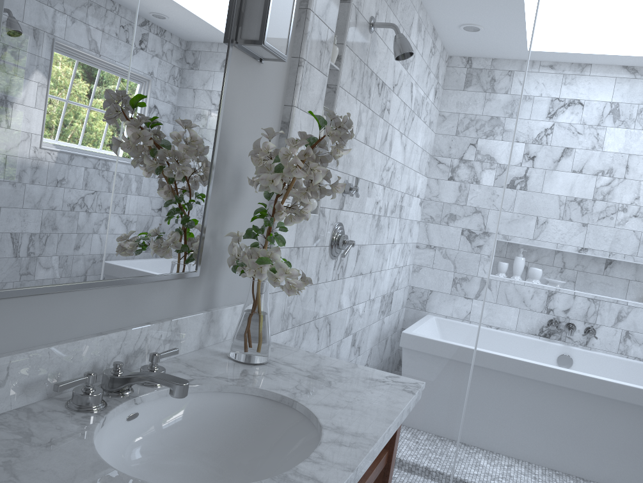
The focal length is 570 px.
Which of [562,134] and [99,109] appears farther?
[562,134]

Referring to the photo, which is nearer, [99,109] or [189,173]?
[99,109]

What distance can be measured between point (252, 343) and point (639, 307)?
4705mm

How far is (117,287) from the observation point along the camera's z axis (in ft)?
4.30

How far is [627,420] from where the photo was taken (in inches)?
165

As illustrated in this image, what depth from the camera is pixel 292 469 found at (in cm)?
101

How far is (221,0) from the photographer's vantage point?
4.76 feet

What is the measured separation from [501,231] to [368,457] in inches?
200

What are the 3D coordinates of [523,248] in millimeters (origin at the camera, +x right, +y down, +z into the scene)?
(2059, 69, 5797)

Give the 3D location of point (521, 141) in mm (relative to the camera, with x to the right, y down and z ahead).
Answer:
(2172, -1089, 6176)

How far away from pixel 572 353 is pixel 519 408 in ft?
3.25

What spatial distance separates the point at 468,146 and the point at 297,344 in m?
3.22

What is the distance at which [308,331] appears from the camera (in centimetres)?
465

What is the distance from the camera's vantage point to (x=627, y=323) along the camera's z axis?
511 centimetres

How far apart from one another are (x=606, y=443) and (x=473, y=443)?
0.96 meters

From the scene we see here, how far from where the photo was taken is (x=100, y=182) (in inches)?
46.0

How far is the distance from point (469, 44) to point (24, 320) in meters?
6.43

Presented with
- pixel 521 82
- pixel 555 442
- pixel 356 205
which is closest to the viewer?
pixel 555 442

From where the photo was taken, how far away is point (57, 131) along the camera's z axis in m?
1.05

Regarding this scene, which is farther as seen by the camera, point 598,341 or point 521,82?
point 521,82

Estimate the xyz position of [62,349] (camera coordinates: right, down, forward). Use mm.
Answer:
(-529, 220, 1159)

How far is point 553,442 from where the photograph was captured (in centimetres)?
430

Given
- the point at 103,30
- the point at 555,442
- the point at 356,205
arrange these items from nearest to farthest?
the point at 103,30 < the point at 555,442 < the point at 356,205
